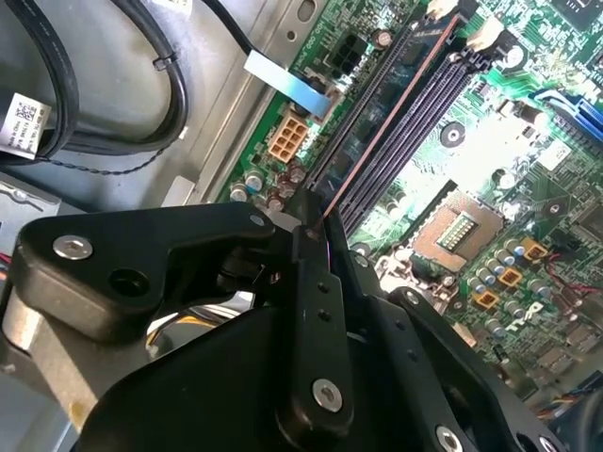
**Question:** camera-to-spot at (323, 248) minus camera-to-spot at (451, 361)?
**Answer:** ~1.1 in

**Question:** What depth would a depth sensor at the camera report for the spot at (583, 24)?
**Answer:** ~6.1 in

**Question:** Any idea how far the spot at (583, 24) is from the spot at (543, 165)?
**Answer:** ~2.4 in

**Question:** Can you tell me whether the spot at (403, 292) or the spot at (214, 340) is closer to the camera?
**Answer:** The spot at (214, 340)

**Question:** Range to the spot at (543, 165)?
**Answer:** ~7.2 in

**Question:** Estimate the distance that separates the spot at (451, 361) and the spot at (323, 248).
**Answer:** ~2.0 in

**Question:** What distance is there between the spot at (138, 85) and the spot at (403, 292)?
**Answer:** ~5.8 in

**Question:** distance from camera to the spot at (138, 85)?
**Answer:** ~6.7 in

